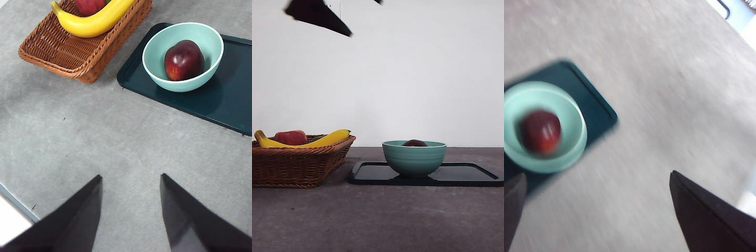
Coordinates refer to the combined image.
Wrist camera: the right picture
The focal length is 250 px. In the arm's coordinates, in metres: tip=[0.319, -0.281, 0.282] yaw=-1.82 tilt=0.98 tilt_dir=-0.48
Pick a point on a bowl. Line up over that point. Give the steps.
Bowl: at (508, 135)
Spot straight below the gripper: (536, 247)
Gap right in the picture ≈ -0.060 m
Gap up in the picture ≈ 0.138 m
Picture right, in the arm's axes = (cos(yaw), sin(yaw)) = (cos(-1.82), sin(-1.82)) = (-0.247, -0.969)
Picture up, in the arm's axes = (-sin(yaw), cos(yaw)) = (0.969, -0.247)
Move = gap right × picture right + gap up × picture up = -0.060 × (-0.247, -0.969) + 0.138 × (0.969, -0.247) = (0.149, 0.024) m
Target = tip + move = (0.319, -0.281) + (0.149, 0.024) = (0.468, -0.257) m
Distance to move = √(0.149² + 0.024²) = 0.151 m
Lined up before moving (within 0.02 m)? 0.151 ≥ 0.02, so no
